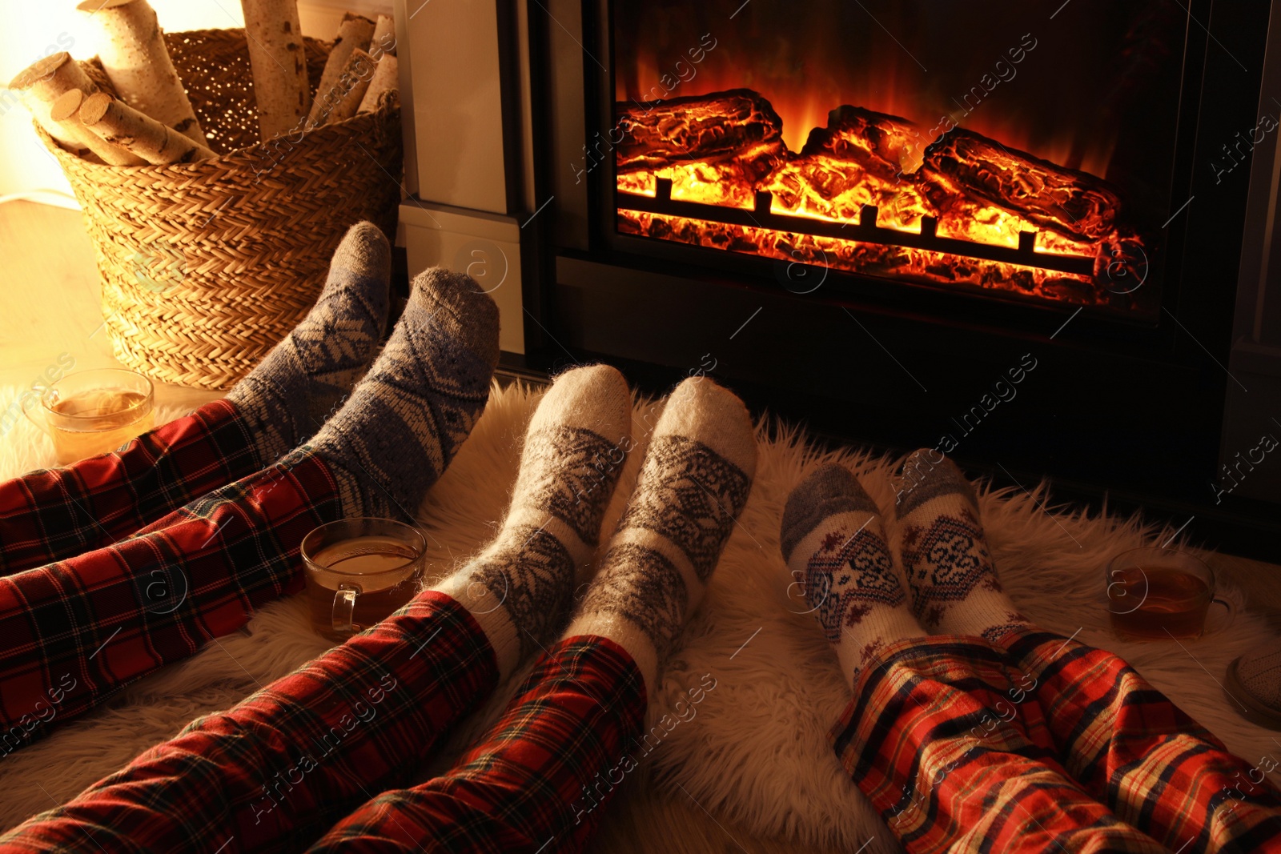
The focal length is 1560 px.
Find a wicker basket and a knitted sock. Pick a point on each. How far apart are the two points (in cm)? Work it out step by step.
Wicker basket: at (230, 222), depth ≈ 163.3 cm
Knitted sock: at (672, 525), depth ≈ 127.8 cm
Gap in the image plane ≈ 54.4 cm
Depth gap = 163.3 − 127.8 = 35.5 cm
Straight-line distance = √(gap in the image plane² + depth gap²) = √(54.4² + 35.5²) = 65.0 cm
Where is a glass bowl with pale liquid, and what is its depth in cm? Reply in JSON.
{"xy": [95, 411], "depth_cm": 147.7}
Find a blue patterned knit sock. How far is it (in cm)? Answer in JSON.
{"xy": [414, 398], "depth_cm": 141.9}
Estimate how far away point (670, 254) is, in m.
1.615
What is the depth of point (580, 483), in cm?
132.6
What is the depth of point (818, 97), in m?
1.513
